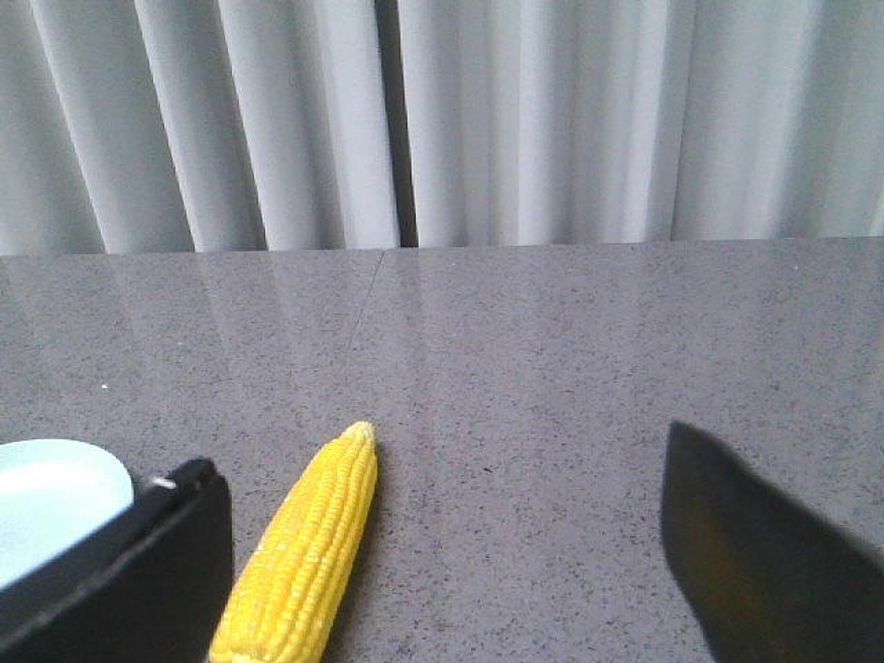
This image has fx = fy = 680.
Taking max over x of the image's centre point and the corn, which would be picked, the object or the centre?
Options: the object | the centre
the centre
Should a centred tool travel away from or towards the right side of the frame to grab the plate at column 62, row 486?
Options: away from | towards
away from
